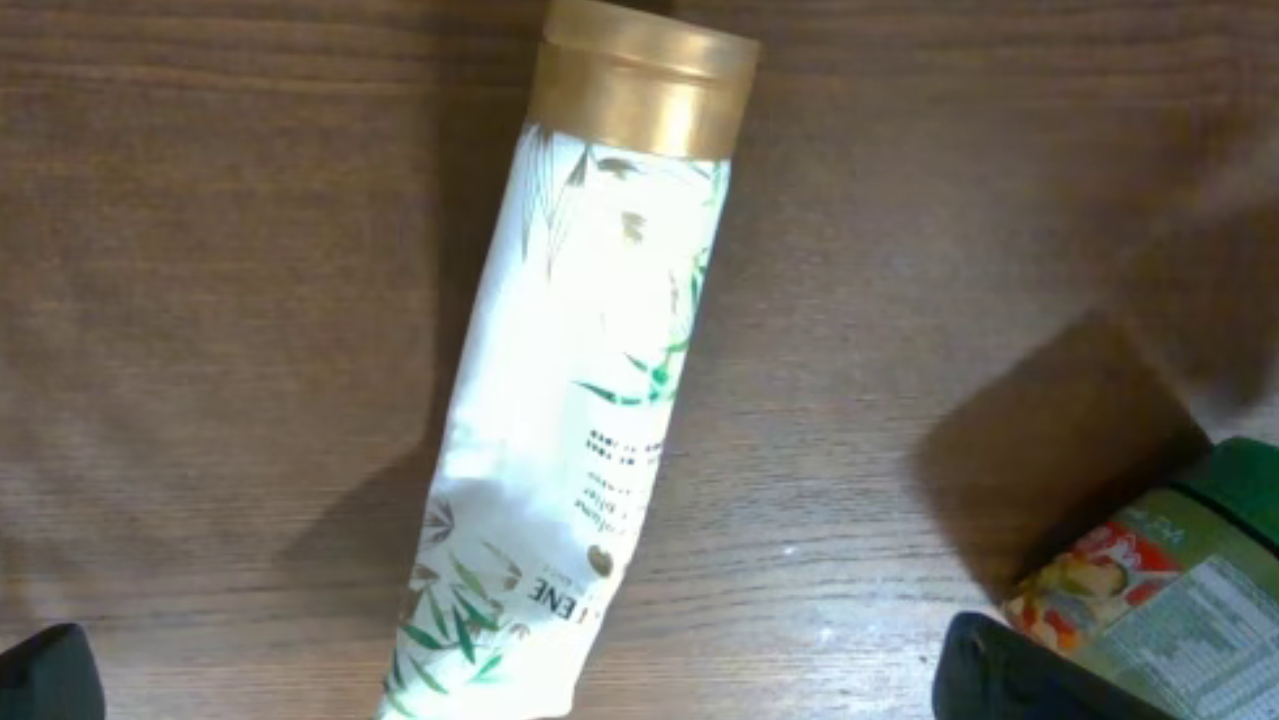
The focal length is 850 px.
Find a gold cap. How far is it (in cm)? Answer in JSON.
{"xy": [640, 76], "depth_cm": 16.9}
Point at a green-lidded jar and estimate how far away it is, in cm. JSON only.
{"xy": [1191, 601], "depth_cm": 22.0}
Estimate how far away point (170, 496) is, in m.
0.25
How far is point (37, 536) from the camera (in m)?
0.25
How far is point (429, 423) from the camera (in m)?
0.25
